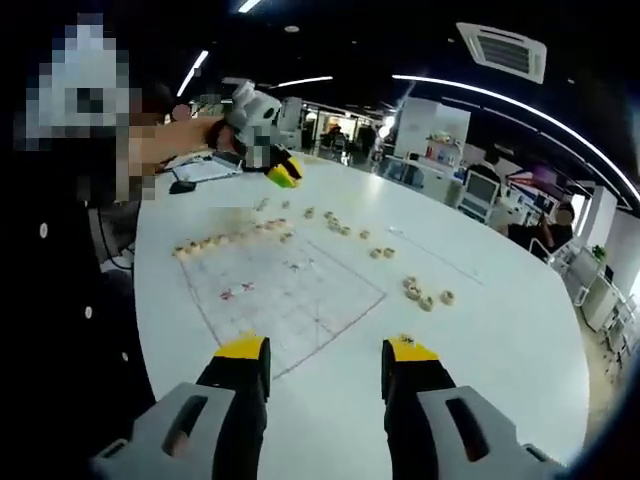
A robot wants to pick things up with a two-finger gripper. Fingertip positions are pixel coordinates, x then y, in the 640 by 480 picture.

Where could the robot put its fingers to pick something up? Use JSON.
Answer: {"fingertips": [[439, 290], [454, 306]]}

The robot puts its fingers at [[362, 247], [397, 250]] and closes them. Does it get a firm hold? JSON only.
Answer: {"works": false, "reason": "slips"}

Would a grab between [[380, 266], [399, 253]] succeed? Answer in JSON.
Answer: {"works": false, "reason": "slips"}

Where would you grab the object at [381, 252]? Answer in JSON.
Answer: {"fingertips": [[364, 252], [400, 256]]}

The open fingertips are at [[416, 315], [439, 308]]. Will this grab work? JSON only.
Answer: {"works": false, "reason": "slips"}

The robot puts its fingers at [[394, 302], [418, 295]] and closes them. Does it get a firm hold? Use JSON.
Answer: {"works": false, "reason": "finger_hits_object"}

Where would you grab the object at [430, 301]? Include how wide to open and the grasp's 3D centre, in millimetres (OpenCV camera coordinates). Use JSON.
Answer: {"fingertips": [[398, 295], [431, 292]], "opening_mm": 72, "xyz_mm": [151, 90, 328]}

